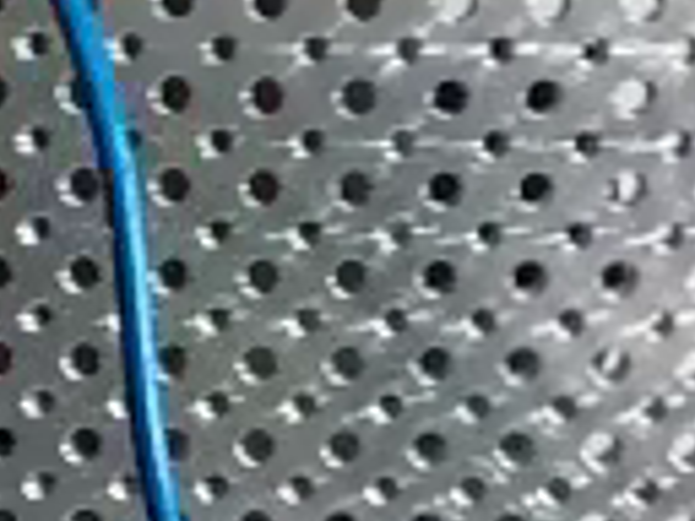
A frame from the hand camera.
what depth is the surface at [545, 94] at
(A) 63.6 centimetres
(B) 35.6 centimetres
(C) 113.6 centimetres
B
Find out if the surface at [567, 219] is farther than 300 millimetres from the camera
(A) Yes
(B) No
A
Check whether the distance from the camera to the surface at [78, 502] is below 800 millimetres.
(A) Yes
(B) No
A
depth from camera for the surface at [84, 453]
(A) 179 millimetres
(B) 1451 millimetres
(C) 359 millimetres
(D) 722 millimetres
C
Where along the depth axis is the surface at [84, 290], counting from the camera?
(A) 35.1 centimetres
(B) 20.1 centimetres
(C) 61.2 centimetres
A
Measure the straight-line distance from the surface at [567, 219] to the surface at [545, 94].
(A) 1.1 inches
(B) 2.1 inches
A
